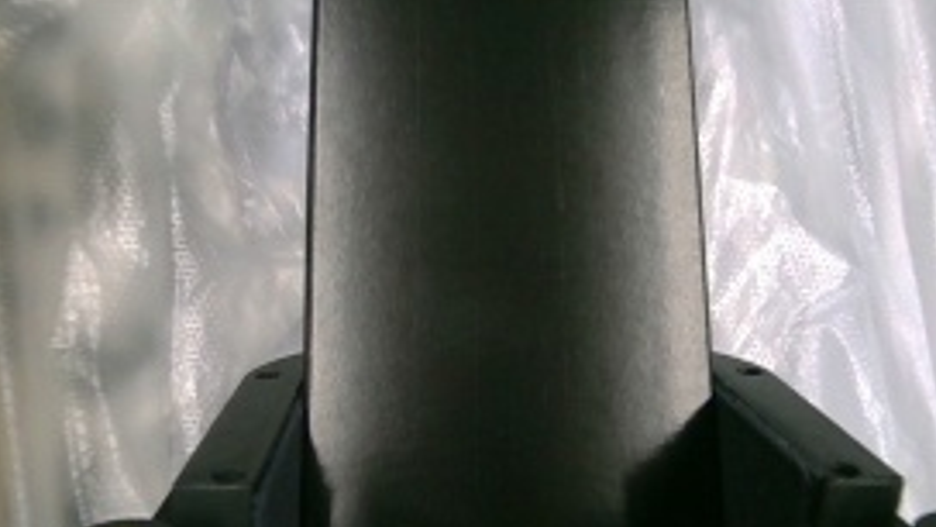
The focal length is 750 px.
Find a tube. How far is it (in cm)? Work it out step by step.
Position in the image: (504, 287)
Opposite edges: (307, 354), (707, 354)
Size in the image = 707 - 307 = 400 px
Real size: about 4.5 cm
Depth = focal length * real size / size in the image = 750 * 4.5 / 400 = 8.4 cm
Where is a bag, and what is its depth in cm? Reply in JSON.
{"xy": [917, 201], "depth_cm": 14.9}
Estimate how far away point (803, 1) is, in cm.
16.9
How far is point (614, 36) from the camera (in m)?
0.090
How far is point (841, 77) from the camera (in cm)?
16.1
